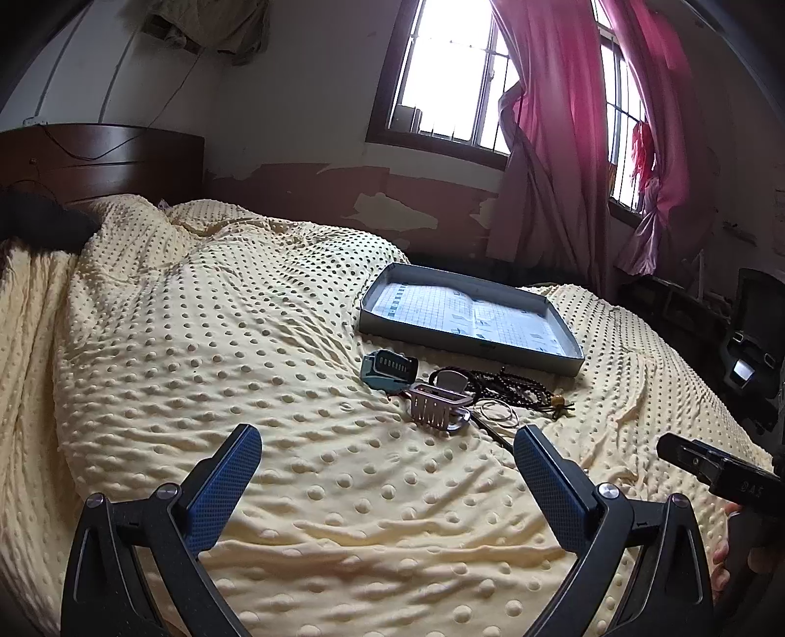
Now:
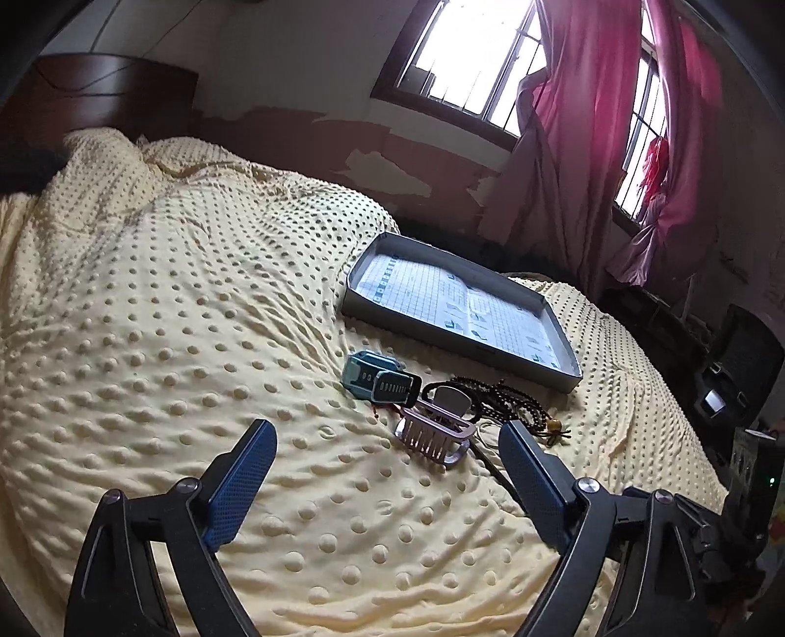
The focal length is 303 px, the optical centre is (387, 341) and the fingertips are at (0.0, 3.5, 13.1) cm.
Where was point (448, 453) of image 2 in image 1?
[451, 423]
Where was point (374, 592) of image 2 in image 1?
[381, 519]
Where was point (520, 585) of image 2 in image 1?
[520, 523]
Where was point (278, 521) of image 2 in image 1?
[305, 462]
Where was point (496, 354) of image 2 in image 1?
[498, 347]
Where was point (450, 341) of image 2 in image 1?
[456, 344]
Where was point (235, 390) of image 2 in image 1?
[273, 378]
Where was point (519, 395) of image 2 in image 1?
[523, 380]
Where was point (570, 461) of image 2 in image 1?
[575, 429]
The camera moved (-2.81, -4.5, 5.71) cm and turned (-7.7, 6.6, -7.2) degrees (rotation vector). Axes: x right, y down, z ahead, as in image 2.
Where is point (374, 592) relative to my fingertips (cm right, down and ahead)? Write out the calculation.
Match in image 1: (381, 519)
Lens distortion: too large to triangulate
Estimated depth ≈ 11.6 cm
Right of the camera ≈ -0.7 cm
Down from the camera ≈ 12.9 cm
Offset = (right, down, depth) − fingertips = (-0.7, 12.9, 11.6) − (0.0, 3.5, 13.1) = (-0.7, 9.4, -1.5) cm
Would the fingertips close on that exact spot? no
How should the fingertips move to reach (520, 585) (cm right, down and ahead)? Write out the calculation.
Match in image 1: (520, 523)
Lens distortion: too large to triangulate
Estimated depth ≈ 13.3 cm
Right of the camera ≈ 8.5 cm
Down from the camera ≈ 15.8 cm
Offset = (right, down, depth) − fingertips = (8.5, 15.8, 13.3) − (0.0, 3.5, 13.1) = (8.5, 12.3, 0.2) cm
Would the fingertips close on that exact spot? no
